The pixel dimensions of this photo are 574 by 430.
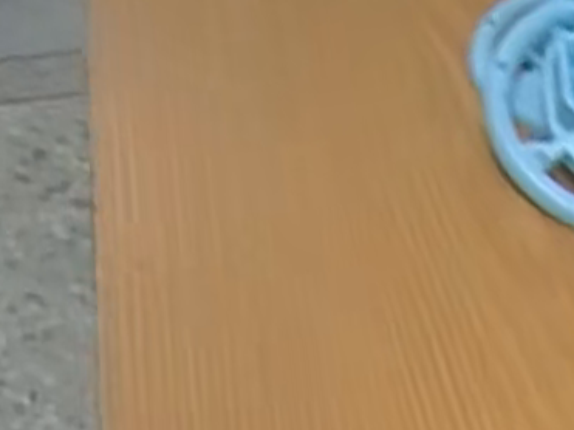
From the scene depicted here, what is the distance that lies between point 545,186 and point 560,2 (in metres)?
0.089

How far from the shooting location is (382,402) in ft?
1.111

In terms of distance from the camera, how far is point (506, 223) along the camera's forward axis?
0.379 metres

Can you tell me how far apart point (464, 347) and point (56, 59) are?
1515mm

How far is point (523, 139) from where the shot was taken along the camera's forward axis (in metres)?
0.399

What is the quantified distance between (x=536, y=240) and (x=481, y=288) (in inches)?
1.30

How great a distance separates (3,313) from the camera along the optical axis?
4.614 feet

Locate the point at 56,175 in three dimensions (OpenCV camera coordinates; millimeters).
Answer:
(-317, -54, 1570)

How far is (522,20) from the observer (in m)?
0.426

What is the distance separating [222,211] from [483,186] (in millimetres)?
589

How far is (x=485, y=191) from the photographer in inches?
15.14

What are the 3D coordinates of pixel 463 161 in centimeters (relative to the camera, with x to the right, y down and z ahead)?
(6.2, -1.9, 39.5)

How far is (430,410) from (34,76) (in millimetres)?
1545

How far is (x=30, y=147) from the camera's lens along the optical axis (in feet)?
5.436

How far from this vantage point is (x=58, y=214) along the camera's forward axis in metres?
1.523

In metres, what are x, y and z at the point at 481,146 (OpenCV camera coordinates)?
(0.068, -0.024, 0.393)

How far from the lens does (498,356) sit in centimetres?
34.5

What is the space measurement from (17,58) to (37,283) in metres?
0.557
